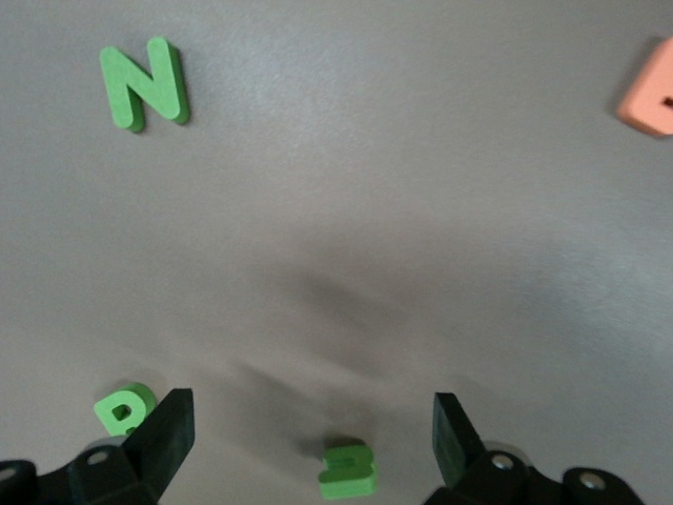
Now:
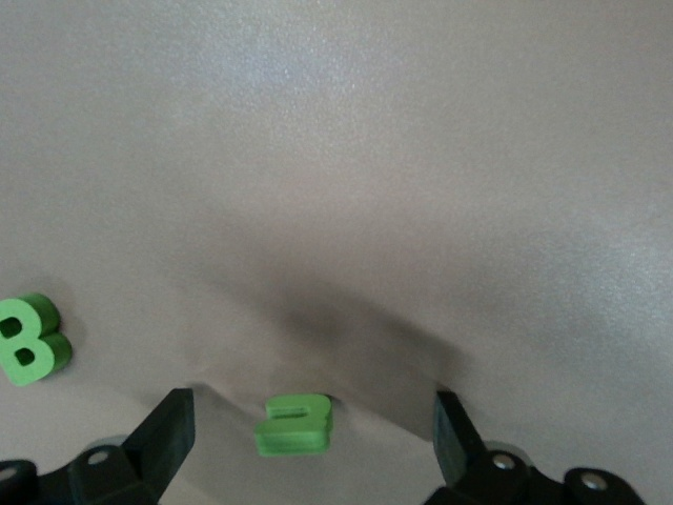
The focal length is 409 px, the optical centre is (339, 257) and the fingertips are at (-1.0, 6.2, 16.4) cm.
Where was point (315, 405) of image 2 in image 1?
[360, 455]
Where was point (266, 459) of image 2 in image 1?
[329, 501]
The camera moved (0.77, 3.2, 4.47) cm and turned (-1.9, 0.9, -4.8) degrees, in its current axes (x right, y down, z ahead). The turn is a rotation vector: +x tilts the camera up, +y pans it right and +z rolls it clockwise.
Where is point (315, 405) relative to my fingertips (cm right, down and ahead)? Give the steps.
Match in image 1: (360, 455)
Lens distortion: small
Corrected for the turn = (360, 455) rotated by (1.9, -0.9, 4.8) degrees = (337, 439)
Parallax in y = 439 - 405 = 34 px
Pixels from centre = 439 - 257 = 182 px
Depth = (focal length * move down - pixels from centre * move ahead) / parallax = (409 * 3.2 - 182 * 4.47) / 34 = (1308.8 - 813.54) / 34 = 495.26 / 34 = 14.6 cm
Right of the camera = (x - centre x) * depth / focal length = (315 - 339) * 14.6 / 409 = -0.9 cm
Down from the camera = (y - centre y) * depth / focal length = (405 - 257) * 14.6 / 409 = 5.3 cm
From the fingertips = (right, down, depth) - fingertips = (-0.9, 5.3, 14.6) - (-1.0, 6.2, 16.4) = (0.1, -0.9, -1.8) cm
Between the fingers? maybe
